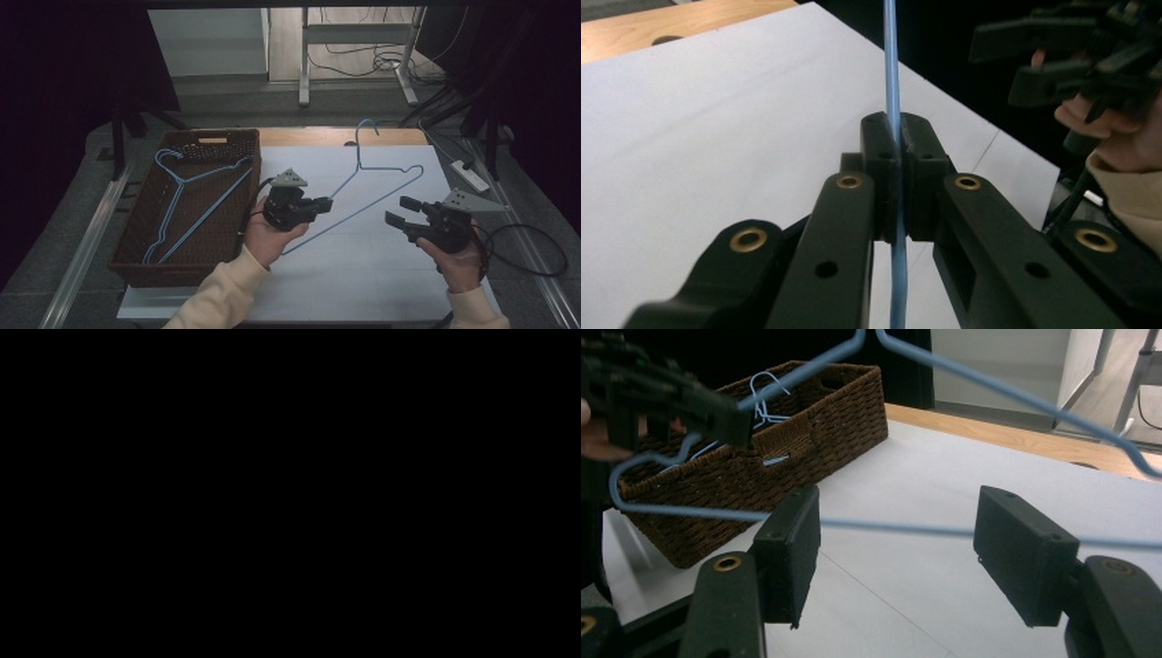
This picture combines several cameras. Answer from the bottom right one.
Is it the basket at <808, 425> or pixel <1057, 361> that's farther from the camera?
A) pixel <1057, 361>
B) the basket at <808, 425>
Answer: A
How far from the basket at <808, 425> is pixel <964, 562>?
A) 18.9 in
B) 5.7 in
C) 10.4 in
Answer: C
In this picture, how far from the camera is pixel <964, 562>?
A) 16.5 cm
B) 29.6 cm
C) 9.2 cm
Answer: B
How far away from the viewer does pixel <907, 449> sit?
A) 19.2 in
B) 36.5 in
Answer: A
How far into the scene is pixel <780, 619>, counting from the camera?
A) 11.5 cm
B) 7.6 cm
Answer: B
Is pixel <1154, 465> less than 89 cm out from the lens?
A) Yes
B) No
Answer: A
